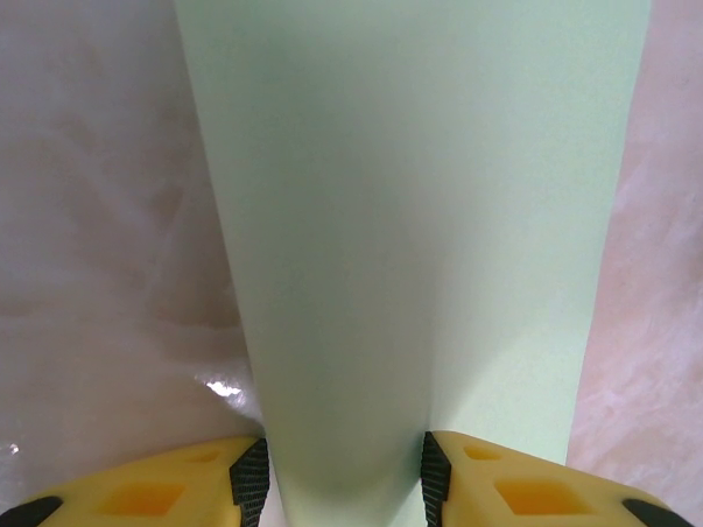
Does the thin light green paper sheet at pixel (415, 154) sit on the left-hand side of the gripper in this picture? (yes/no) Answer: no
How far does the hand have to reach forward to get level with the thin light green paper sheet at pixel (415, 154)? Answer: 1.3 cm from the fingertips.
